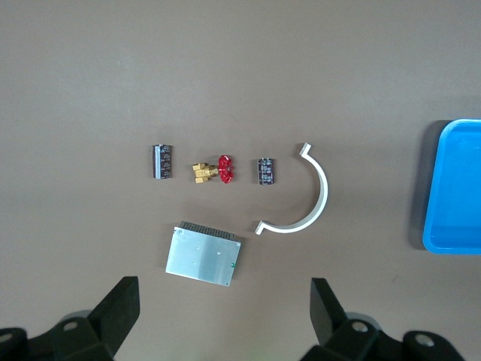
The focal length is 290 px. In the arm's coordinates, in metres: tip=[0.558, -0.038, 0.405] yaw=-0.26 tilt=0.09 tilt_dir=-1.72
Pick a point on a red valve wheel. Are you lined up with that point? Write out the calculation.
Red valve wheel: at (226, 169)
Spot straight below the gripper: (235, 177)
Gap right in the image ~ -0.015 m
Gap up in the image ~ 0.022 m
Image right, in the arm's axes = (cos(yaw), sin(yaw)) = (cos(-0.26), sin(-0.26)) = (0.966, -0.257)
Image up, in the arm's axes = (-sin(yaw), cos(yaw)) = (0.257, 0.966)
Move = gap right * image right + gap up * image up = -0.015 * (0.966, -0.257) + 0.022 * (0.257, 0.966) = (-0.009, 0.025) m
New position = tip + move = (0.558, -0.038) + (-0.009, 0.025) = (0.549, -0.013) m
Distance to move = sqrt((-0.009)**2 + 0.025**2) = 0.027 m
Lined up (within 0.02 m)? 0.027 >= 0.02, so no
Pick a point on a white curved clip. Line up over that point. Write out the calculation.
White curved clip: at (313, 216)
Spot straight below the gripper: (235, 177)
Gap right in the image ~ 0.148 m
Gap up in the image ~ -0.075 m
Image right, in the arm's axes = (cos(yaw), sin(yaw)) = (cos(-0.26), sin(-0.26)) = (0.966, -0.257)
Image up, in the arm's axes = (-sin(yaw), cos(yaw)) = (0.257, 0.966)
Move = gap right * image right + gap up * image up = 0.148 * (0.966, -0.257) + (-0.075) * (0.257, 0.966) = (0.124, -0.110) m
New position = tip + move = (0.558, -0.038) + (0.124, -0.110) = (0.682, -0.148) m
Distance to move = sqrt(0.124**2 + (-0.110)**2) = 0.166 m
Lined up before the move (within 0.02 m)? 0.166 >= 0.02, so no
